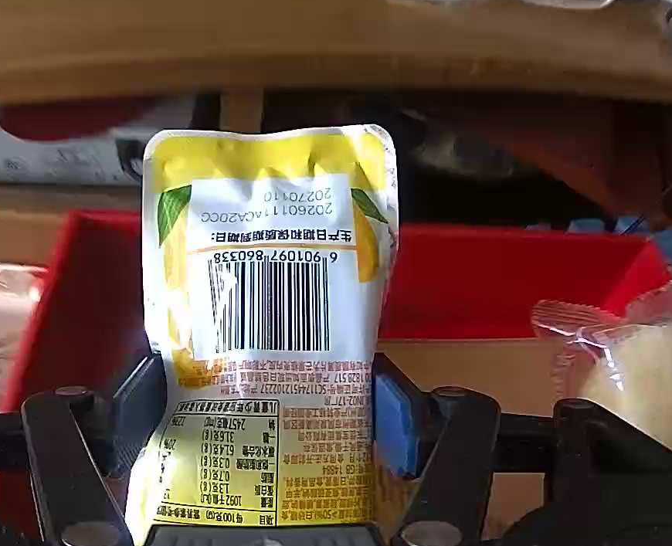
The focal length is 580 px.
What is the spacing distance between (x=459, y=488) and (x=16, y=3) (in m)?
0.284

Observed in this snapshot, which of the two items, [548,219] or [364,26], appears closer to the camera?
[364,26]

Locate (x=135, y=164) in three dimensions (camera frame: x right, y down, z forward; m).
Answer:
(-0.102, -0.055, 0.280)

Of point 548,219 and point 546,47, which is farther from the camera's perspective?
point 548,219

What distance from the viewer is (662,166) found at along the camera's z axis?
0.493 metres

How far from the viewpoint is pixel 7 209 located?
9.68 inches

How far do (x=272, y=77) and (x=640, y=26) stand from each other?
0.808 feet

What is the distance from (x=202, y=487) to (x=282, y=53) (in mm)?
164

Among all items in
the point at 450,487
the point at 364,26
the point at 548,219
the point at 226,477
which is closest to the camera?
the point at 450,487

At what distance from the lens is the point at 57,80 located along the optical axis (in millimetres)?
200

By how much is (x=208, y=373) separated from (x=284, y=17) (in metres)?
0.172

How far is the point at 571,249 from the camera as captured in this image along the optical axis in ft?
0.837

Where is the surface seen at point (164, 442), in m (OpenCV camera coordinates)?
(-0.040, 0.041, 0.129)

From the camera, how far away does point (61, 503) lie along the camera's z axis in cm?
6.5

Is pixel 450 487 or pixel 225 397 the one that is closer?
pixel 450 487

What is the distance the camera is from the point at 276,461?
130mm

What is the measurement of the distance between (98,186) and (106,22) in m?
0.091

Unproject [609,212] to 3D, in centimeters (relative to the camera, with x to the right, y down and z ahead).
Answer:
(20.0, -4.0, 38.7)

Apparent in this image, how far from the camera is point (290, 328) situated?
0.446 ft

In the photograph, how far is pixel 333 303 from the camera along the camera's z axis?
0.138m

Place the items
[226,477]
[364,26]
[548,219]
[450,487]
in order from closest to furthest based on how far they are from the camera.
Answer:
[450,487] < [226,477] < [364,26] < [548,219]

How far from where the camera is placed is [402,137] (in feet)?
1.250

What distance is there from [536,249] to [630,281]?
0.063 m
